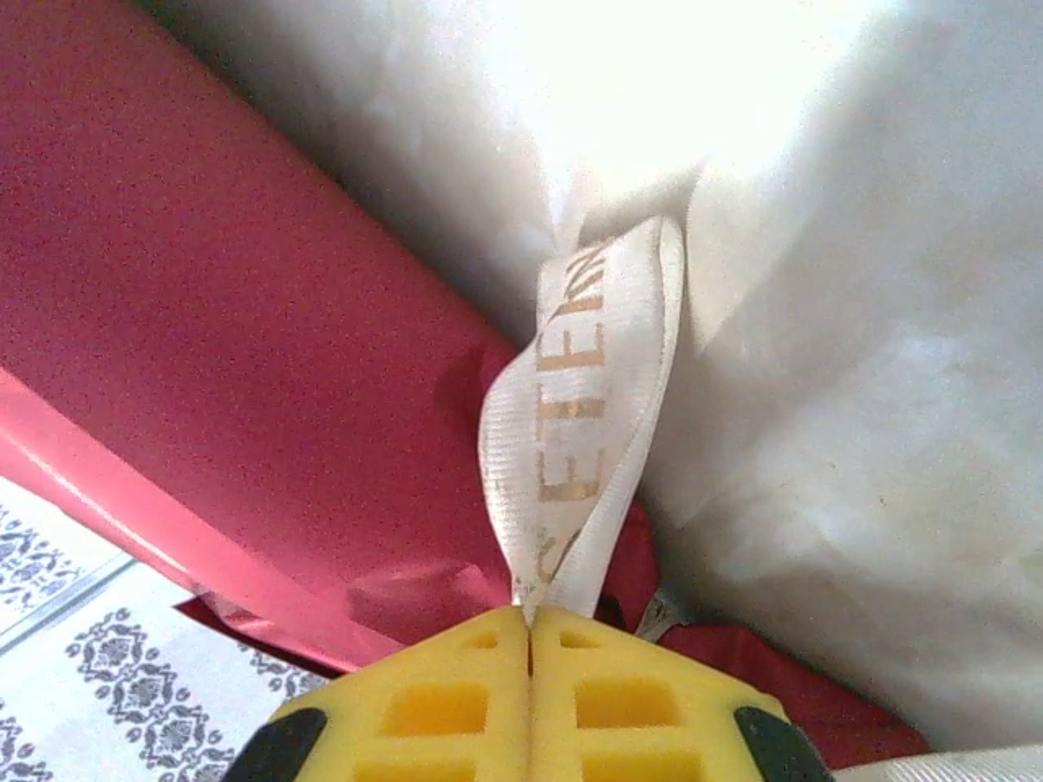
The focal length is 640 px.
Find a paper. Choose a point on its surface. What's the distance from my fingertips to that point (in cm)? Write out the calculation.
Where the fingertips would meet: at (526, 640), depth ≈ 9.3 cm
Paper: at (211, 326), depth ≈ 10.7 cm
Ahead = object depth − fingertip depth = 10.7 − 9.3 = 1.4 cm
Right of the fingertips ≈ -5.3 cm
Down from the fingertips ≈ -4.7 cm
Straight-line distance = √(ahead² + right² + down²) = √(1.4² + (-5.3)² + (-4.7)²) = 7.2 cm
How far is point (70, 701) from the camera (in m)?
0.691
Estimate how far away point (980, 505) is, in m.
0.096
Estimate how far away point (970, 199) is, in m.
0.075
